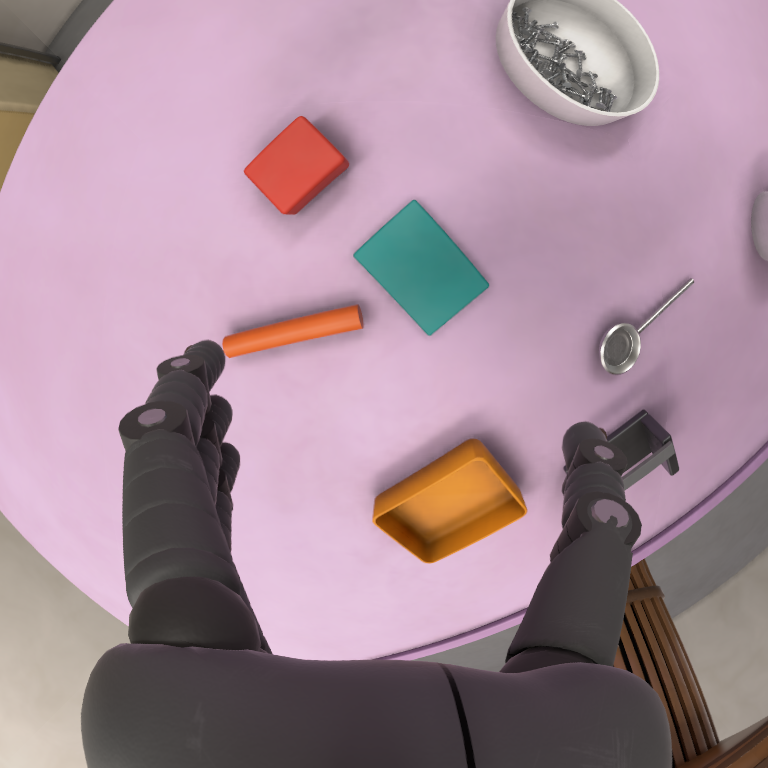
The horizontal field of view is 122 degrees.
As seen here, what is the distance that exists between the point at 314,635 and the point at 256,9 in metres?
0.848

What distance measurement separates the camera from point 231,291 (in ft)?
0.927

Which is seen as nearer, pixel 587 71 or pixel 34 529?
pixel 587 71

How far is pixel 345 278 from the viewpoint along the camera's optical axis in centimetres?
27.5

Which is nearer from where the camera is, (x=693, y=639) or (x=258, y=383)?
(x=258, y=383)

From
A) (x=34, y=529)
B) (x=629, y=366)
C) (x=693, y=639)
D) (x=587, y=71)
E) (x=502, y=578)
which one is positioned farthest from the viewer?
(x=693, y=639)

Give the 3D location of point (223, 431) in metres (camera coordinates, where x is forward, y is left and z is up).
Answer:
(0.123, 0.059, -0.017)

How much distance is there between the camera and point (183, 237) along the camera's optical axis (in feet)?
0.860

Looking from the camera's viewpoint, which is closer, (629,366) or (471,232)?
(471,232)

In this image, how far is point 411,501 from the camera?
36.6 centimetres

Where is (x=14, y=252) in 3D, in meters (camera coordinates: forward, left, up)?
(0.260, 0.465, 0.166)

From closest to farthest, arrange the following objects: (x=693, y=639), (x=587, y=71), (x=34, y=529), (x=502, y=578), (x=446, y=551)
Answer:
(x=587, y=71) < (x=446, y=551) < (x=502, y=578) < (x=34, y=529) < (x=693, y=639)

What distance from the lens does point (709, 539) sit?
160.6 cm

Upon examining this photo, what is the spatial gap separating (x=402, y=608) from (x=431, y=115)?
59.5cm

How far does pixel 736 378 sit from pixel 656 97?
0.326 metres

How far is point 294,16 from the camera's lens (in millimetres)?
176

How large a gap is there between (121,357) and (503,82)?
0.440m

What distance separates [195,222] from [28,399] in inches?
16.35

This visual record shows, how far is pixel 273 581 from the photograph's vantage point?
1.500ft

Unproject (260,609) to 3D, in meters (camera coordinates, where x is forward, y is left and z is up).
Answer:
(0.503, 0.209, -0.381)

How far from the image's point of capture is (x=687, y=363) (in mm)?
285

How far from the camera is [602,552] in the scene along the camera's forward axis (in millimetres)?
67

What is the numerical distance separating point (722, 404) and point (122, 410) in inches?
28.30
